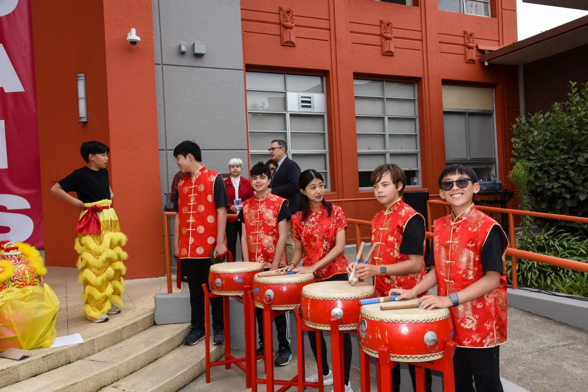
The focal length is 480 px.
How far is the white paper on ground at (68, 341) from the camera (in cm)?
385.9
